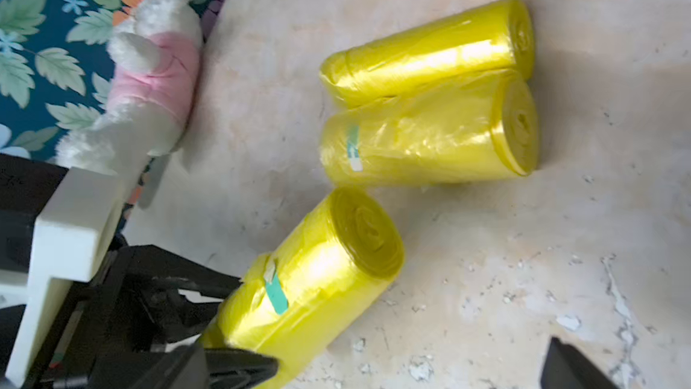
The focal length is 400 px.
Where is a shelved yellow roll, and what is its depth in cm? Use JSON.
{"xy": [458, 131], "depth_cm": 20.5}
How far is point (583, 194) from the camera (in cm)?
20.7
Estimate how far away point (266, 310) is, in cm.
18.2
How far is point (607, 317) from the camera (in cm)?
18.4
